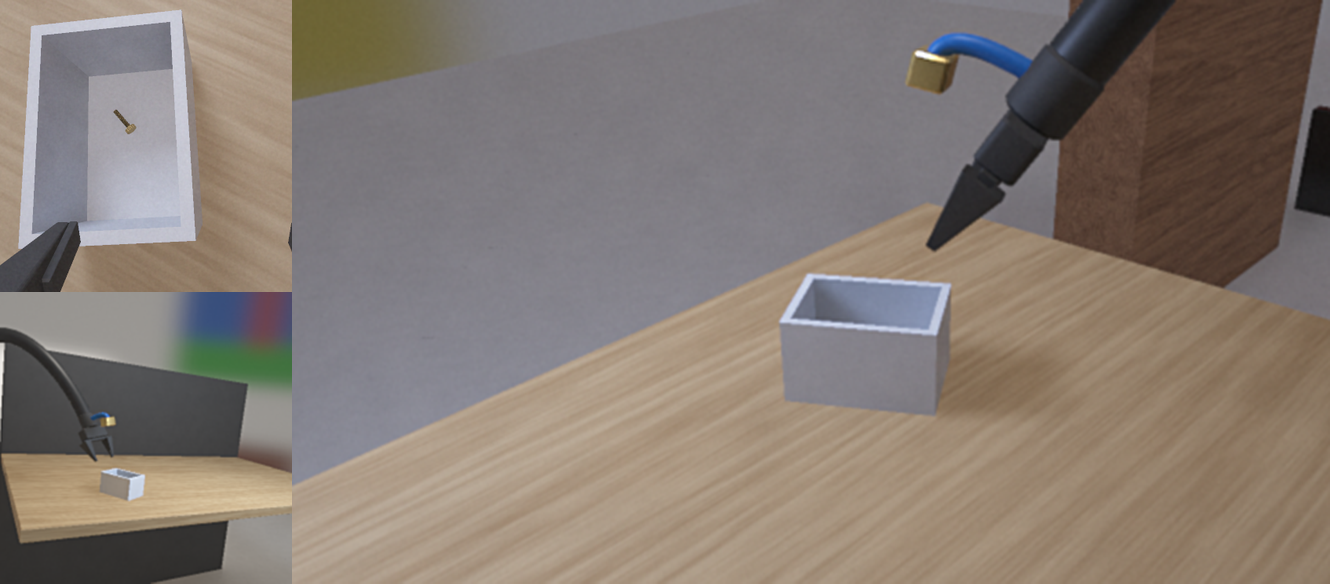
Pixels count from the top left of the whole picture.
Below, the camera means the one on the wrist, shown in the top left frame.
Prompt: lateral offset of the bolt @ column 126, row 124 from the end effector's fingertips. (Unit: cm) Answer in JSON. Count right as positive.
Response: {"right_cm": -3.7}

Prompt: Tool tip moves 6 cm along its heading. Still short of the bin @ column 94, row 142 afterwards? Answer in JSON.
Response: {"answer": true}

Prompt: Project the fingertip-to-bolt @ column 126, row 124 vector onto the approach axis: how long is it, in cm? Answer in JSON.
Response: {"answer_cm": 11.1}

